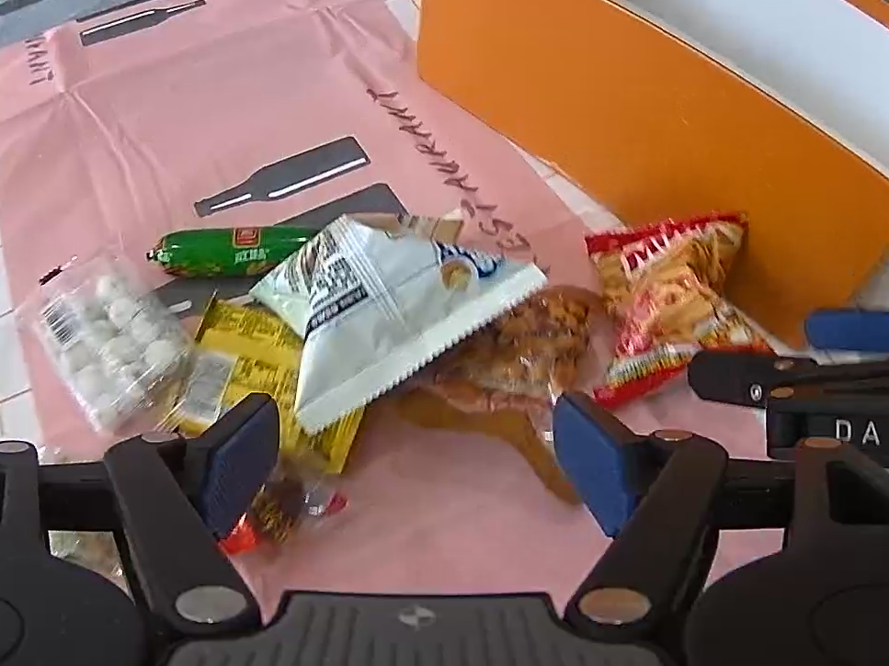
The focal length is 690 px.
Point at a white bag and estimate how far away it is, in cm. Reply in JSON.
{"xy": [386, 309], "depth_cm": 24.9}
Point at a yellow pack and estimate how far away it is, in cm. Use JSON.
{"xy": [248, 364], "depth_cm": 28.4}
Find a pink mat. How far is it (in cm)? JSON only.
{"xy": [175, 107], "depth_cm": 40.3}
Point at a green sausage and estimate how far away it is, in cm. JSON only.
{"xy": [230, 252], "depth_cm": 31.5}
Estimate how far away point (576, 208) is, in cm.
37.3
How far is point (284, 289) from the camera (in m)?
0.284
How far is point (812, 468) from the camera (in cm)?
8.2
